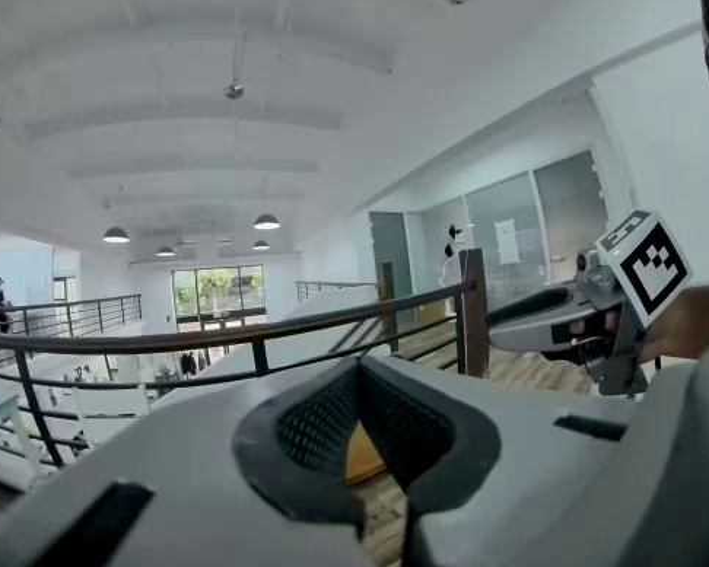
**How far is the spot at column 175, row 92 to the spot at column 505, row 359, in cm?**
563.0 centimetres

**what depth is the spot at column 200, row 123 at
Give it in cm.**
It's 259.9 centimetres away.

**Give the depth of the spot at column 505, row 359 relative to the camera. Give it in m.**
About 2.385 metres from the camera.

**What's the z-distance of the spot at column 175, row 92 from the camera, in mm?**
It's roughly 1858 millimetres from the lens.

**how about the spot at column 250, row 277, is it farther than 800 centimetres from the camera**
no

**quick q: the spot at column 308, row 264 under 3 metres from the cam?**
no

